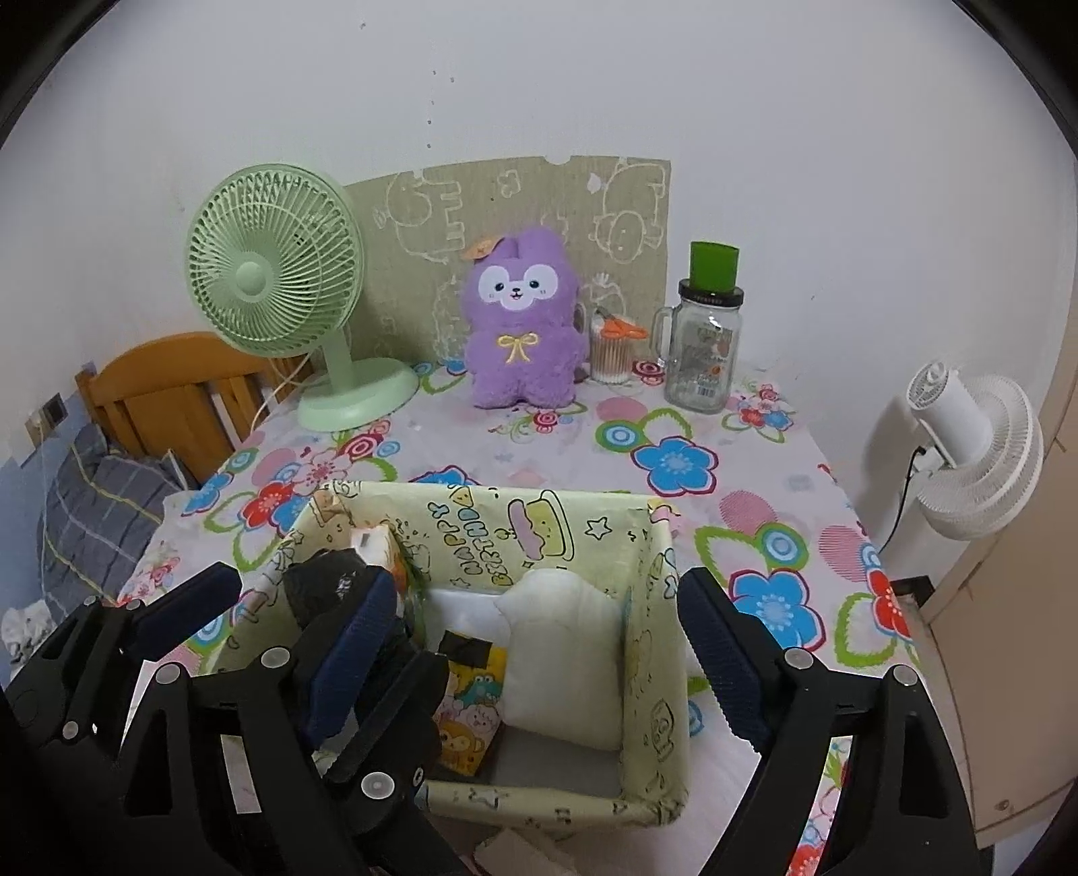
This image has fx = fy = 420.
Operator: teleop here, will the purple plush fit between the pads at 20 cm open? (yes/no)
Robot: Yes
Operator: The purple plush near (525, 351) is how far from the box near (469, 536) in cm? Leave out the unit.
Robot: 26.4
Operator: The purple plush is how far from the camera in cm? Leave out the unit.
Robot: 43.6
